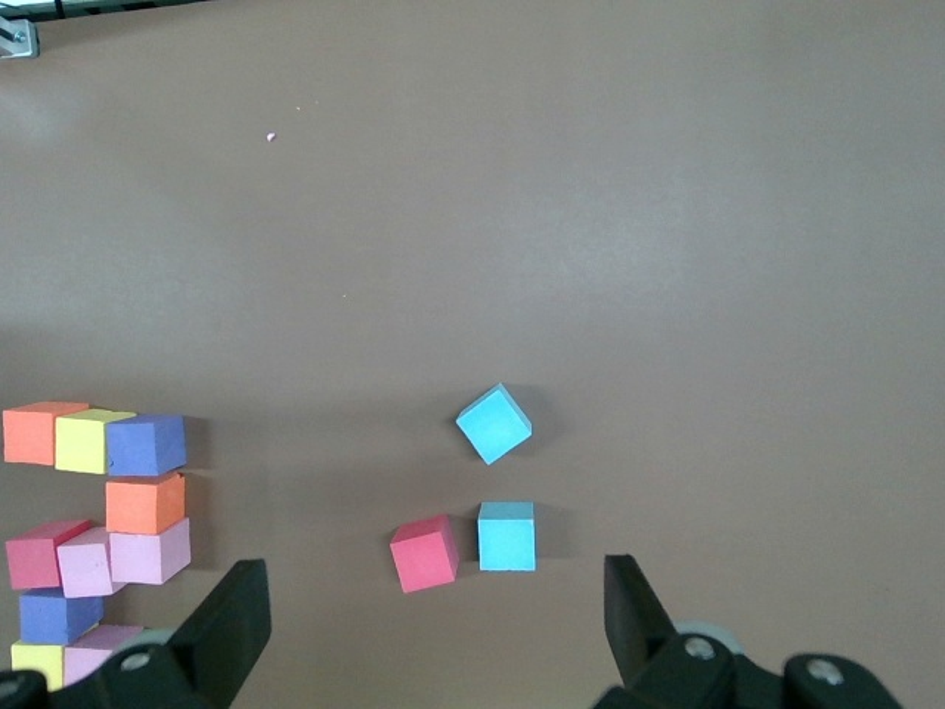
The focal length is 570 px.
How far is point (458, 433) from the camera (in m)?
0.678
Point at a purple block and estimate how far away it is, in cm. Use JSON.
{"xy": [142, 557], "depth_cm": 66.1}
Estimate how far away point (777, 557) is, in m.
0.660
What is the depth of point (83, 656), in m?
0.676
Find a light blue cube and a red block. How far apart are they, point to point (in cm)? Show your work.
Light blue cube: pixel (493, 421), depth ≈ 61.5 cm
Red block: pixel (31, 560), depth ≈ 67.1 cm
Offset in the image plane ≈ 57.2 cm
Depth offset = 67.1 − 61.5 = 5.6 cm
Distance = √(offset in the image plane² + depth offset²) = √(57.2² + 5.6²) = 57.5 cm
